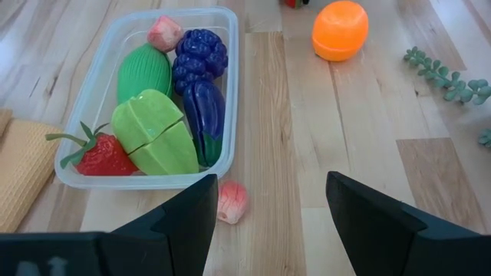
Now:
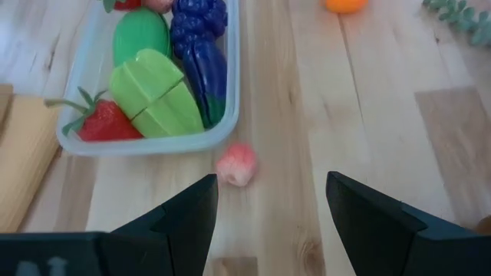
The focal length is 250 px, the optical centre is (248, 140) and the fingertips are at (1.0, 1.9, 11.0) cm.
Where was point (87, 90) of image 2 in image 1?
[88, 124]
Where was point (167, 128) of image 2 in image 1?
[164, 165]
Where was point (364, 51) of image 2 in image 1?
[352, 98]
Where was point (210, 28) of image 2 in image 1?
[210, 70]
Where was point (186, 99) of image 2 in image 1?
[184, 137]
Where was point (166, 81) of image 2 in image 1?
[166, 120]
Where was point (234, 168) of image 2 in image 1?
[226, 207]
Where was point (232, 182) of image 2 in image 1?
[223, 220]
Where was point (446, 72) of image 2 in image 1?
[425, 123]
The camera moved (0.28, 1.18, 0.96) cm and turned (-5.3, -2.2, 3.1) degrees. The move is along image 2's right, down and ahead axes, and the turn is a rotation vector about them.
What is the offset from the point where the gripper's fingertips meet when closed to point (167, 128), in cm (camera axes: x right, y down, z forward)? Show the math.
In image 1: (164, 165)
Lens distortion: small
Corrected for the turn = (164, 165) rotated by (5.3, 2.2, -3.1) degrees = (176, 146)
Disparity in y = 146 − 128 = 18 px
Pixels from centre = 146 − 140 = 6 px
Depth = (focal length × move down − pixels from centre × move ahead) ÷ disparity = (250 × 1.18 − 6 × 0.96) ÷ 18 = (295 − 5.76) ÷ 18 = 289.24 ÷ 18 = 16.1 cm
Right of the camera = (x − centre x) × depth ÷ focal length = (167 − 248) × 16.1 ÷ 250 = -5.2 cm
Down from the camera = (y − centre y) × depth ÷ focal length = (128 − 140) × 16.1 ÷ 250 = -0.8 cm
Offset = (right, down, depth) − fingertips = (-5.2, -0.8, 16.1) − (1.0, 1.9, 11.0) = (-6.2, -2.7, 5.1) cm
Between the fingers? no
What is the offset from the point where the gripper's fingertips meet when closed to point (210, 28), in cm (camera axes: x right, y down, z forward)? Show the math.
In image 1: (210, 70)
Lens distortion: small
Corrected for the turn = (210, 70) rotated by (5.3, 2.2, -3.1) degrees = (214, 47)
Disparity in y = 47 − 28 = 19 px
Pixels from centre = 47 − 140 = -93 px
Depth = (focal length × move down − pixels from centre × move ahead) ÷ disparity = (250 × 1.18 − (-93) × 0.96) ÷ 19 = (295 − (-89.28)) ÷ 19 = 384.28 ÷ 19 = 20.2 cm
Right of the camera = (x − centre x) × depth ÷ focal length = (210 − 248) × 20.2 ÷ 250 = -3.1 cm
Down from the camera = (y − centre y) × depth ÷ focal length = (28 − 140) × 20.2 ÷ 250 = -9.0 cm
Offset = (right, down, depth) − fingertips = (-3.1, -9.0, 20.2) − (1.0, 1.9, 11.0) = (-4.1, -10.9, 9.2) cm
Between the fingers? no
